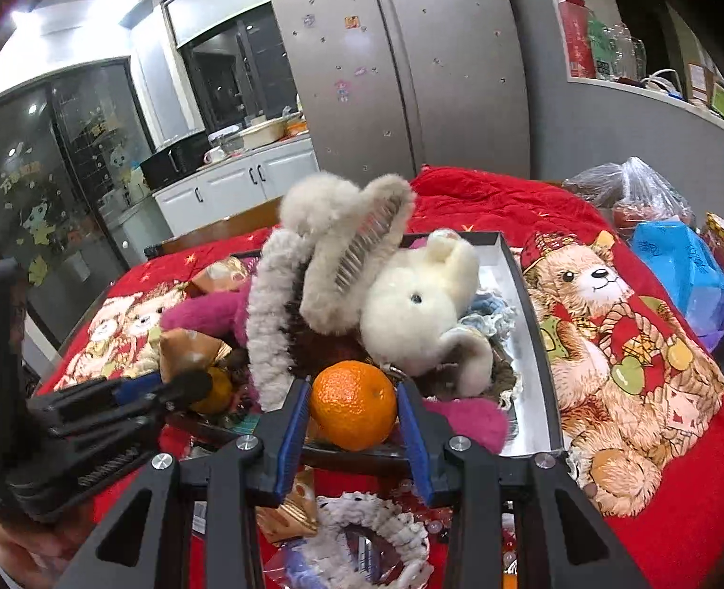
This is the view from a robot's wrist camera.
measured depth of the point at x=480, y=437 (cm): 12
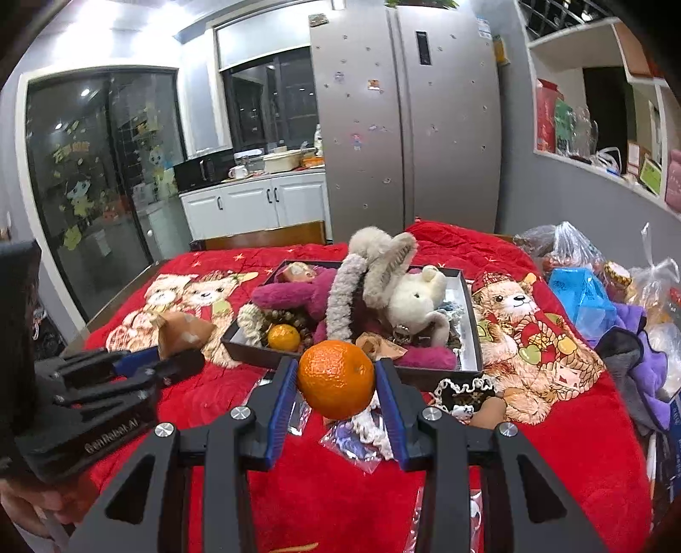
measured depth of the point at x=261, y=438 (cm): 7
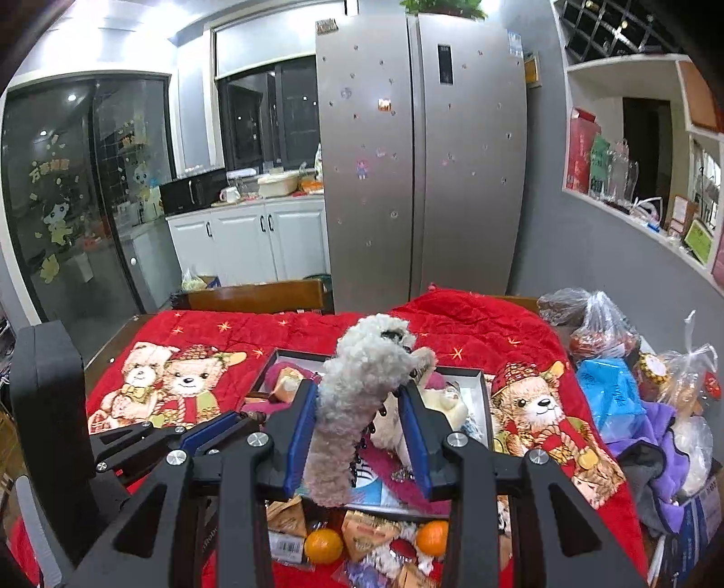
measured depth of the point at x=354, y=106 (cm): 90
